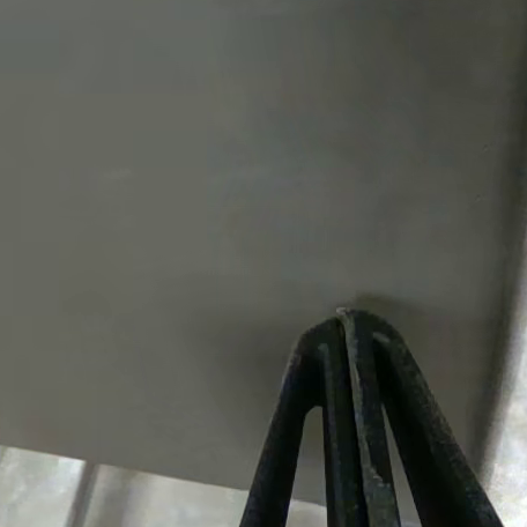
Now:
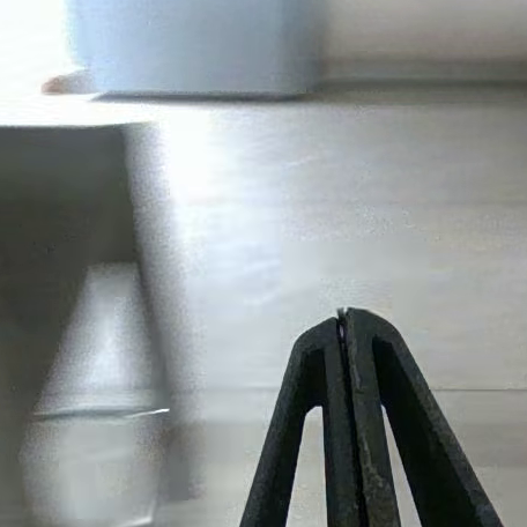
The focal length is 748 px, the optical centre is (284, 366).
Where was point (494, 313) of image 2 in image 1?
out of view
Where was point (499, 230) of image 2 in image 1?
out of view
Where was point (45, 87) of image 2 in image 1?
out of view
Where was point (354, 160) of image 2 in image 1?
out of view
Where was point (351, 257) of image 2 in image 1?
out of view
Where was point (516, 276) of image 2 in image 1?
out of view
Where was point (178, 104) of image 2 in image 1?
out of view
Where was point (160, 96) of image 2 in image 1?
out of view
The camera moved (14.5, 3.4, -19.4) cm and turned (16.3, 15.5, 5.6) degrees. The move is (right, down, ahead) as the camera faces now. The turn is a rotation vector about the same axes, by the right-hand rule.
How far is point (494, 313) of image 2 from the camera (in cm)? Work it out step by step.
Same point in image 1: out of view, so can't triangulate
Estimated depth ~ 141.1 cm
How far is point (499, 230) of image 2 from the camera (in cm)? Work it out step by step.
Same point in image 1: out of view, so can't triangulate
Estimated depth ~ 161.5 cm
